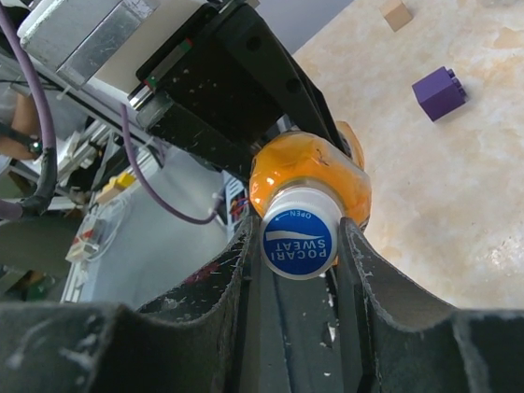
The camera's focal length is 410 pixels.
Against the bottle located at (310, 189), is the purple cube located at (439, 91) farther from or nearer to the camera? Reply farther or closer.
farther
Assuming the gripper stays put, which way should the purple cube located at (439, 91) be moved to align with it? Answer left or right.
left
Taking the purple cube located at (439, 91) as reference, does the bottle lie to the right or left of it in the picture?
left
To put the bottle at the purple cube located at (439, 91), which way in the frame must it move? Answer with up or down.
up
